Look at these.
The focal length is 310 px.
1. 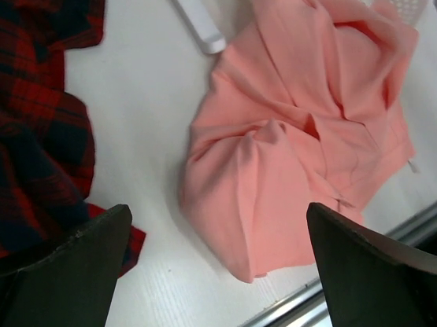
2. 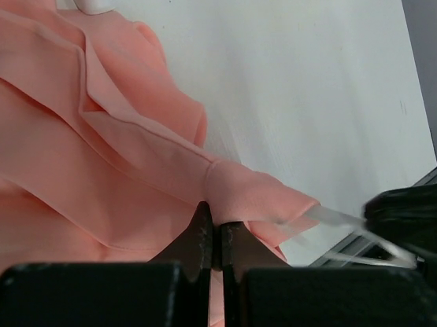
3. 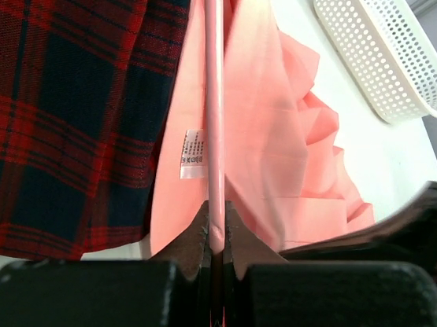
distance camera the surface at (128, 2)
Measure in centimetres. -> Approximately 15.7 centimeters
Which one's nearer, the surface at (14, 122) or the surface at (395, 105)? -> The surface at (14, 122)
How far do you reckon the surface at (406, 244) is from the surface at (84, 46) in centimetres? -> Approximately 19.7 centimeters
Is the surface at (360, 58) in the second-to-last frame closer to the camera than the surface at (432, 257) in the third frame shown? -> No
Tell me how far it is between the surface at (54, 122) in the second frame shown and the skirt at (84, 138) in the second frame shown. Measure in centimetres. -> Approximately 2.1 centimeters
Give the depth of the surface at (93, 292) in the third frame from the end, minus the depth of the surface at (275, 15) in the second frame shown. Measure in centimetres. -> -27.5 centimeters
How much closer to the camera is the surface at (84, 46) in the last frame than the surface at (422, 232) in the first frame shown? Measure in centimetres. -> 31.5 centimeters
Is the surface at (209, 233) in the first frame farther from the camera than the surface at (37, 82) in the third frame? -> Yes
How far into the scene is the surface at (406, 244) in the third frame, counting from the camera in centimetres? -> Approximately 15.5 centimeters
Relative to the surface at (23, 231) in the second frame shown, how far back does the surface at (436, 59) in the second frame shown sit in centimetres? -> Approximately 37.7 centimeters
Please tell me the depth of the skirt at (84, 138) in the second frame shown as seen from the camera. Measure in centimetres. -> Approximately 20.3 centimeters
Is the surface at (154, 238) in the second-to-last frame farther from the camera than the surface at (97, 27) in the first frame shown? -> No
